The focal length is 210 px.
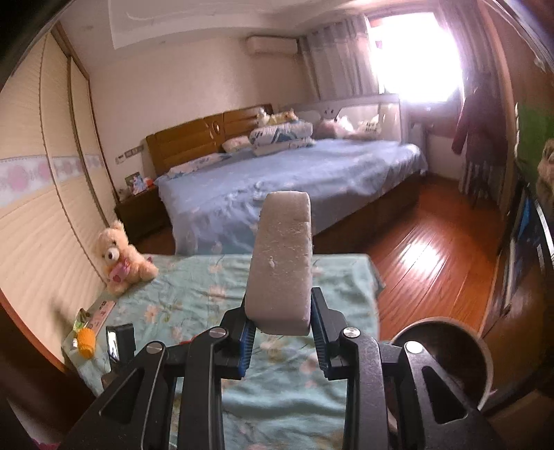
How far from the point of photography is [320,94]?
2717mm

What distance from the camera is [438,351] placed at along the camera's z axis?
261mm

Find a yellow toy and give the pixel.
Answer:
(86, 341)

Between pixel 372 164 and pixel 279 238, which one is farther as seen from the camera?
pixel 372 164

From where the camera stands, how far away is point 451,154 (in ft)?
5.577

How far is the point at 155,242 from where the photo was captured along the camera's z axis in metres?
1.910

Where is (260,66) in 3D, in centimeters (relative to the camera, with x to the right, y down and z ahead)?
(-31.5, -253.5, 240.1)

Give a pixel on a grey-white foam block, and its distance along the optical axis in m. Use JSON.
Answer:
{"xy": [282, 263], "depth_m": 0.101}

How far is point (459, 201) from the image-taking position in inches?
59.72

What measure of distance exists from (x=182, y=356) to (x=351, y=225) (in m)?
1.113

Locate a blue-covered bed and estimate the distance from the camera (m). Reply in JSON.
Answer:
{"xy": [294, 173], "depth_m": 0.990}

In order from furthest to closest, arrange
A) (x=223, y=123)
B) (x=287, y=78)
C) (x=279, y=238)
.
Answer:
(x=287, y=78)
(x=223, y=123)
(x=279, y=238)

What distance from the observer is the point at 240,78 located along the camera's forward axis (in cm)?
234.1

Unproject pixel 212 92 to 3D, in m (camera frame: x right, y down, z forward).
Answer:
(-0.914, -1.913, 2.230)

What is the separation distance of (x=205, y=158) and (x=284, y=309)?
247.4 centimetres

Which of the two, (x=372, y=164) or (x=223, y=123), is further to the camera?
(x=223, y=123)

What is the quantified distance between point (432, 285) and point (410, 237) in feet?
1.496

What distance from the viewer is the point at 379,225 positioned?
1.316 m

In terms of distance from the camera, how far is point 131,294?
526 mm

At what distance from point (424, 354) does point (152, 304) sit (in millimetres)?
596
